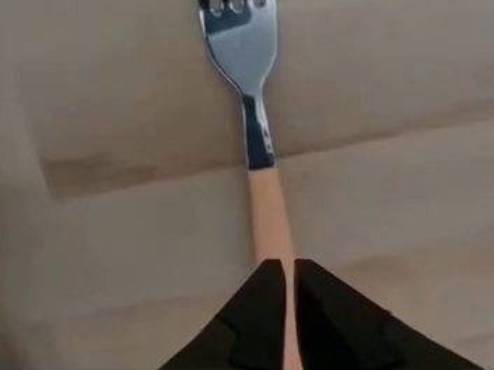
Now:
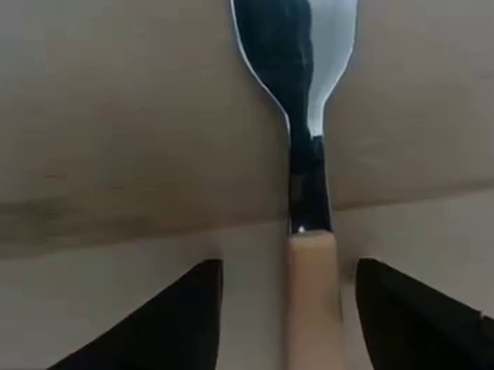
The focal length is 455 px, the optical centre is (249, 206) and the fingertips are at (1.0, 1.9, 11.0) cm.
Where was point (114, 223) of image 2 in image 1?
[134, 171]
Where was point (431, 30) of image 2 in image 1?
[325, 37]
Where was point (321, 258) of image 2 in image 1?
[269, 183]
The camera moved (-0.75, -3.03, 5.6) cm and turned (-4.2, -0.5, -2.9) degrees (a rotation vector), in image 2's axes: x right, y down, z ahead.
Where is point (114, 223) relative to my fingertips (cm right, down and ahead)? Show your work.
Same point in image 1: (134, 171)
Lens distortion: small
With the camera's turn undone = (134, 171) rotated by (4.2, 0.5, 2.9) degrees = (140, 132)
Parallax in y = 132 − 223 = -91 px
Pixels from centre = 132 − 206 = -74 px
Depth = (focal length × move down − pixels from centre × move ahead) ÷ parallax = (455 × (-3.03) − (-74) × 5.6) ÷ (-91) = (-1378.65 − (-414.4)) ÷ (-91) = -964.25 ÷ (-91) = 10.6 cm
Right of the camera = (x − centre x) × depth ÷ focal length = (114 − 249) × 10.6 ÷ 455 = -3.1 cm
Down from the camera = (y − centre y) × depth ÷ focal length = (223 − 206) × 10.6 ÷ 455 = 0.4 cm
From the fingertips = (right, down, depth) − fingertips = (-3.1, 0.4, 10.6) − (1.0, 1.9, 11.0) = (-4.1, -1.5, -0.4) cm
Between the fingers? maybe
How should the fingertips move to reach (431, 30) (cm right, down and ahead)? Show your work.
Same point in image 1: (325, 37)
Lens distortion: small
With the camera's turn undone = (325, 37) rotated by (4.2, 0.5, 2.9) degrees = (341, 2)
Parallax in x = 341 − 431 = -90 px
Pixels from centre = 341 − 249 = 92 px
Depth = (focal length × move right − pixels from centre × move ahead) ÷ parallax = (455 × (-0.75) − 92 × 5.6) ÷ (-90) = (-341.25 − 515.2) ÷ (-90) = -856.45 ÷ (-90) = 9.5 cm
Right of the camera = (x − centre x) × depth ÷ focal length = (431 − 249) × 9.5 ÷ 455 = 3.8 cm
Down from the camera = (y − centre y) × depth ÷ focal length = (30 − 206) × 9.5 ÷ 455 = -3.7 cm
From the fingertips = (right, down, depth) − fingertips = (3.8, -3.7, 9.5) − (1.0, 1.9, 11.0) = (2.8, -5.6, -1.5) cm
Between the fingers? no
